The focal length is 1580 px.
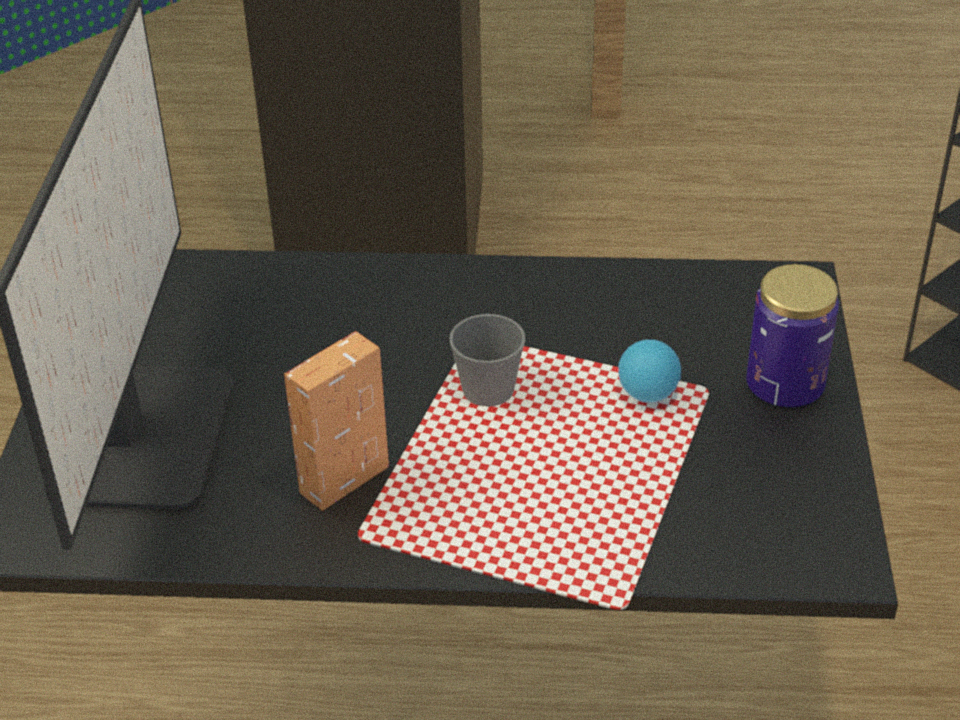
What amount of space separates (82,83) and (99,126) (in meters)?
2.534

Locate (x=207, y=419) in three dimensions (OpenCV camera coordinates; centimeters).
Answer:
(-30.2, 6.6, 175.6)

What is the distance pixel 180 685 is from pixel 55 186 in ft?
4.302

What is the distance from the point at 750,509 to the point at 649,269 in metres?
0.418

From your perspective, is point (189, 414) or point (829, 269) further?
point (829, 269)

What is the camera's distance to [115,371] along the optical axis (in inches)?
64.01

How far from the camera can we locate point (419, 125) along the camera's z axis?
2.925 m

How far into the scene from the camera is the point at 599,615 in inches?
103.79

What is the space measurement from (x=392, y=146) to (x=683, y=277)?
3.708 ft

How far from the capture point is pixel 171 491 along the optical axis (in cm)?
167.2

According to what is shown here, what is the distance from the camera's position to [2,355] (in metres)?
3.169

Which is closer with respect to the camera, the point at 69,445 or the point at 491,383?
the point at 69,445

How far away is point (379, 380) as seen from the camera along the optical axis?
1623mm

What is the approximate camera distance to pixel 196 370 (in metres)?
1.819

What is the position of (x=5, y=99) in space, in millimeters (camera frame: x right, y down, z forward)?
(-1172, -643, 3909)

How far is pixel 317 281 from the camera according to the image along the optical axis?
6.420ft

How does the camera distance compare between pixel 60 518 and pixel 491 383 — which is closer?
pixel 60 518
